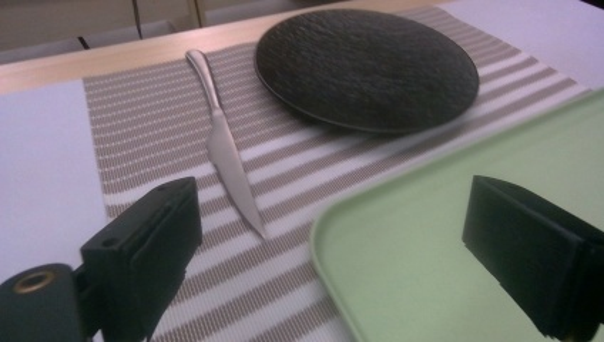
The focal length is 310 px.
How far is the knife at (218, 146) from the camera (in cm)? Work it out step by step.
True size ≈ 1.9 cm
Edges: (208, 150), (233, 142)
Size in pixels = √((233 − 208)² + (150 − 142)²) = 26 px
Depth = focal length × true size ÷ size in pixels = 310 × 1.9 ÷ 26 = 22.7 cm
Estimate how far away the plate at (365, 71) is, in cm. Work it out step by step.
True size ≈ 20.1 cm
Edges: (255, 53), (478, 88)
Size in pixels = √((478 − 255)² + (88 − 53)²) = 226 px
Depth = focal length × true size ÷ size in pixels = 310 × 20.1 ÷ 226 = 27.6 cm
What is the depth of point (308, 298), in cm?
17.0
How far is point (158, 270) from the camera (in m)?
0.07
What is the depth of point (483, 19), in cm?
41.3
